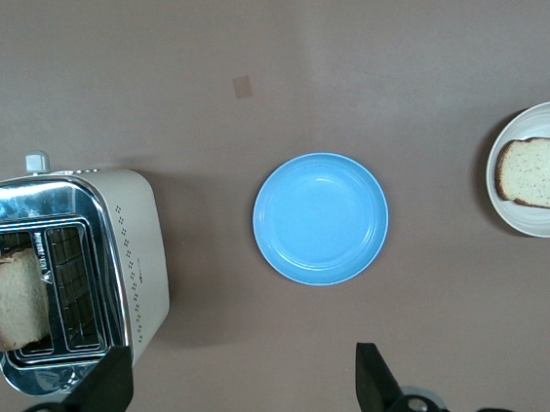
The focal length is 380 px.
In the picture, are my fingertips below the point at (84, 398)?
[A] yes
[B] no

B

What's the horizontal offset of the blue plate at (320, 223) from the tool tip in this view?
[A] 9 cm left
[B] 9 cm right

B

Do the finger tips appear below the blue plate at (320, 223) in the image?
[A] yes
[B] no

A

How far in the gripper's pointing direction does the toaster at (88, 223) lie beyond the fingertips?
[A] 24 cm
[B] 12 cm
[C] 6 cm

A

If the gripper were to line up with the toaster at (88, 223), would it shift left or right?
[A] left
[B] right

A

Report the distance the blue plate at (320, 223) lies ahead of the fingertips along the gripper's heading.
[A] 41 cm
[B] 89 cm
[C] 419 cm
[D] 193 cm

A

